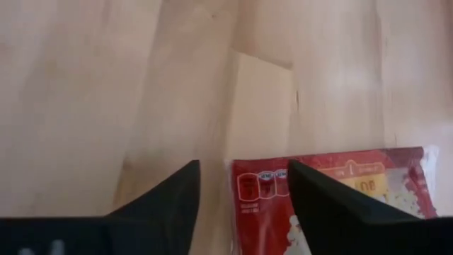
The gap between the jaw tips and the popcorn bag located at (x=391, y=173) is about 4.6 in.
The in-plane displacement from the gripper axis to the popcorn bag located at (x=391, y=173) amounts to 4.2 in to the right and 1.2 in down.
